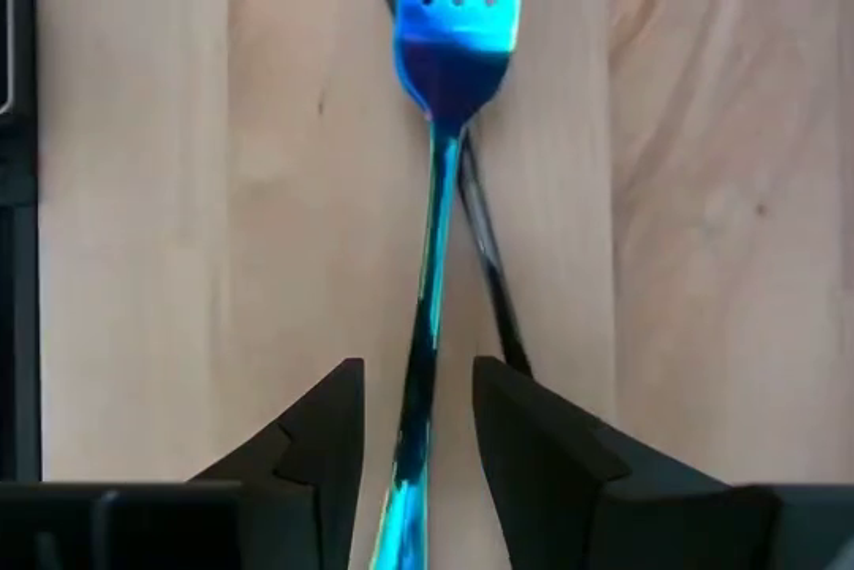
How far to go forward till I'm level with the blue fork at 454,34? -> 1.5 centimeters
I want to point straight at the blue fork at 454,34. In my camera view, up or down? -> Up
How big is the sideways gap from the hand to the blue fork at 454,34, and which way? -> 0.5 centimeters to the right
